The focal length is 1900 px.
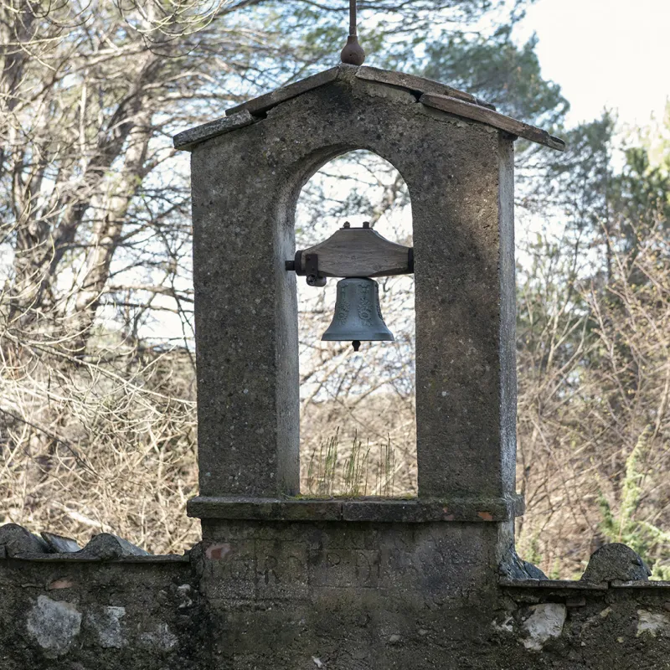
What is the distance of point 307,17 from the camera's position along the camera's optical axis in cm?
2111

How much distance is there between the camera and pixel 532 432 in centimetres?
2050

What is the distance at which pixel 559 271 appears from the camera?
2392 cm

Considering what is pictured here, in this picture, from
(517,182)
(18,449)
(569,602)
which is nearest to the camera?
(569,602)

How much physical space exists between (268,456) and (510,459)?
90 cm

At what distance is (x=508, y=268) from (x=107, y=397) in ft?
25.5

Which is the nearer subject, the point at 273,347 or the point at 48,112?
the point at 273,347

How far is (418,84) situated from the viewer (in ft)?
22.8

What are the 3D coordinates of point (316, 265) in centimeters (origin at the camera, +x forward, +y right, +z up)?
(735, -7, 27)

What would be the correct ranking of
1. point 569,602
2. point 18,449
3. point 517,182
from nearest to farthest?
1. point 569,602
2. point 18,449
3. point 517,182

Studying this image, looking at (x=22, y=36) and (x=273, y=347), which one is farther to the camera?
(x=22, y=36)

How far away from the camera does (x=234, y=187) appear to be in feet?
24.0

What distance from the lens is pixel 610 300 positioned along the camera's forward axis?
27031 millimetres

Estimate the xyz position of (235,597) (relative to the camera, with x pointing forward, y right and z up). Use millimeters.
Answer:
(7055, -369, -977)

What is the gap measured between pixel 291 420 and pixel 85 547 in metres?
0.94

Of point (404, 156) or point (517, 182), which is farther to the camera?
point (517, 182)

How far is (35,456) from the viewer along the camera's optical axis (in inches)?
613

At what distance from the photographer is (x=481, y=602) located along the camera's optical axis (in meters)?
6.66

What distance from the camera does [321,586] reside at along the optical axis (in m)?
6.91

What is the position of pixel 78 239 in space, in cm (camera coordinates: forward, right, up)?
(2066, -280, 104)

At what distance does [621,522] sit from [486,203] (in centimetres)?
965

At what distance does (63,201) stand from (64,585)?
1142 centimetres

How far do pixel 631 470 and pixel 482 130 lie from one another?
965 cm
